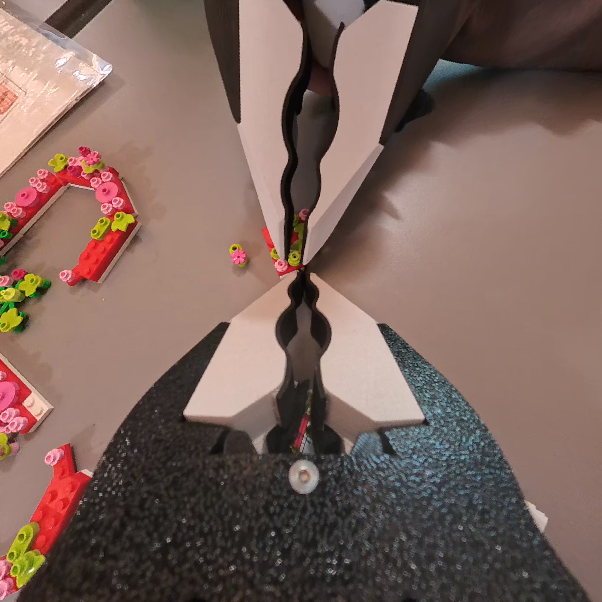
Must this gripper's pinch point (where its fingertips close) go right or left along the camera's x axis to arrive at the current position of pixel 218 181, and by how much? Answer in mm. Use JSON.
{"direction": "left", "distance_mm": 58}

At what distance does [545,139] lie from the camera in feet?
0.52

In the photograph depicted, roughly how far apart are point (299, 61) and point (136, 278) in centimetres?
14.9

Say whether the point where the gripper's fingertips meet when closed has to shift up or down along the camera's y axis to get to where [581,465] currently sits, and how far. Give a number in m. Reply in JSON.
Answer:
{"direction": "down", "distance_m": 0.091}

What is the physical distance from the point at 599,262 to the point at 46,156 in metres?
0.38

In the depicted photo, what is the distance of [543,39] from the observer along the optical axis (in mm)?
149

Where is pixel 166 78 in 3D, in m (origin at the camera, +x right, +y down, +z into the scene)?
(-0.112, -0.184, 0.209)

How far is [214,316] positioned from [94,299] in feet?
0.28

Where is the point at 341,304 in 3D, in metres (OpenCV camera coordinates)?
(0.017, 0.002, 0.106)

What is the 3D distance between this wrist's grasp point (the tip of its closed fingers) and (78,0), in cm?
36.9

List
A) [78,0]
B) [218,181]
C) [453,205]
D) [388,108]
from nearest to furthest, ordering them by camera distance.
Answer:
[388,108], [453,205], [218,181], [78,0]

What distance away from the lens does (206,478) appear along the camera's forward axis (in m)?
0.05

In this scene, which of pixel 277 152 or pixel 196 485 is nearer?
pixel 196 485

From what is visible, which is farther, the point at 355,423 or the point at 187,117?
the point at 187,117

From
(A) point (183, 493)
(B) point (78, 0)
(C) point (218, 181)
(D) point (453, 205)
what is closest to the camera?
(A) point (183, 493)

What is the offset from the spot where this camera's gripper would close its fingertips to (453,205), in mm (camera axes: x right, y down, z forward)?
(94, -44, 4)

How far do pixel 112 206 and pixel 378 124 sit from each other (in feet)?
0.56

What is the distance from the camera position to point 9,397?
14.4cm

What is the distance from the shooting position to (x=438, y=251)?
0.491ft

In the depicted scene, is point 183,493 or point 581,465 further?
point 581,465

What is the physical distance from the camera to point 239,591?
0.122ft

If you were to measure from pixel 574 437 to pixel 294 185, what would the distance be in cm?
20.3

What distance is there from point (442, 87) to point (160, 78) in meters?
0.22

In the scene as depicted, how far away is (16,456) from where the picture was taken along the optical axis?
0.476 ft

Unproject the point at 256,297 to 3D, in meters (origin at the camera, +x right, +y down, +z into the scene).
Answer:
(-0.027, -0.002, 0.155)

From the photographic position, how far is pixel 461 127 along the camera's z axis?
16.9 centimetres

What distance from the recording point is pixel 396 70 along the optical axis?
93 mm
